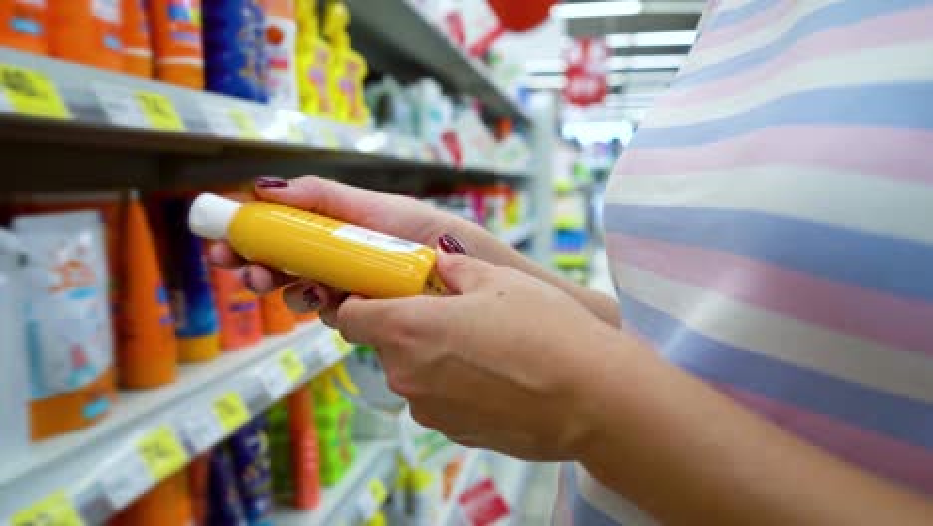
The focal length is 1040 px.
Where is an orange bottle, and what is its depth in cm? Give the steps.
Pixel: (144, 309)
Opposite edges: (134, 194), (150, 385)
Span in pixels = √((150 - 134)² + (385 - 194)²) = 192 px
True span ≈ 16.8 cm
Depth = focal length × true span / span in pixels = 1040 × 16.8 / 192 = 91.0 cm
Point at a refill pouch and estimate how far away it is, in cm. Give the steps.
Pixel: (66, 321)
Opposite edges: (62, 214), (70, 429)
Span in pixels = √((70 - 62)² + (429 - 214)²) = 215 px
True span ≈ 16.4 cm
Depth = focal length × true span / span in pixels = 1040 × 16.4 / 215 = 79.3 cm
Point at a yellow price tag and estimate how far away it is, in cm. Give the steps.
Pixel: (162, 453)
Opposite edges: (152, 431), (172, 473)
Span in pixels = √((172 - 152)² + (473 - 431)²) = 47 px
True span ≈ 3.7 cm
Depth = focal length × true span / span in pixels = 1040 × 3.7 / 47 = 81.9 cm
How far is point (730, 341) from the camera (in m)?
0.59
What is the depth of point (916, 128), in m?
0.55
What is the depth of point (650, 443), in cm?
53.7
